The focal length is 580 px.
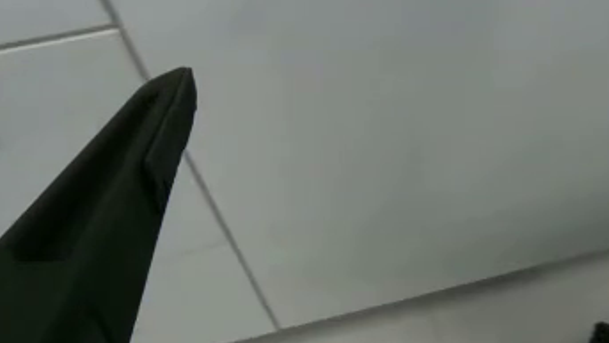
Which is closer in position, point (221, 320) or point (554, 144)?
point (554, 144)

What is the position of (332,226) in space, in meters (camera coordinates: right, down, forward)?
(0.019, 0.035, 0.371)

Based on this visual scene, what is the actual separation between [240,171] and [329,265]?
156 millimetres

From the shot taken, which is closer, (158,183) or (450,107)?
(158,183)

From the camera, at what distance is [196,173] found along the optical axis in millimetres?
290

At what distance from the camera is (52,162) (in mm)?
263

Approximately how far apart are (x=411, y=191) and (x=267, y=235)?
0.302 ft

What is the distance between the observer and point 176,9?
0.200 m

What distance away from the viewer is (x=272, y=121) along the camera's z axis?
0.264 m

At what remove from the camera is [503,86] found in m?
0.273

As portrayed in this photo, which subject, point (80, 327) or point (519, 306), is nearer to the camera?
point (80, 327)

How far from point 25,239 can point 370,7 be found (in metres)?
0.159

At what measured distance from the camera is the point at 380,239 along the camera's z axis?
0.404 meters

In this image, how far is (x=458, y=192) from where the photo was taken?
0.366 meters

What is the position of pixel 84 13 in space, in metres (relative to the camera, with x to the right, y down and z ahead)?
(-0.072, -0.053, 0.197)

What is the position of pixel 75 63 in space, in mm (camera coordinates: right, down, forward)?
(-82, -39, 215)

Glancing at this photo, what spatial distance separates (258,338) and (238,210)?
375 millimetres

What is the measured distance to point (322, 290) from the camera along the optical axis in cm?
47.1

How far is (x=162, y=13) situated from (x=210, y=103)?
0.053m

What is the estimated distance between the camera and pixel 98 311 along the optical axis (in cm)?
8.6

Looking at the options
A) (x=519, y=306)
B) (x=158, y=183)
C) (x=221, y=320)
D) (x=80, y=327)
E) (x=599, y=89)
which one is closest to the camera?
(x=80, y=327)

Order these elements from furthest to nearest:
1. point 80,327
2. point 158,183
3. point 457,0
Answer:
point 457,0
point 158,183
point 80,327

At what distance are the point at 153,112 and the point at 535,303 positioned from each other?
0.622 meters
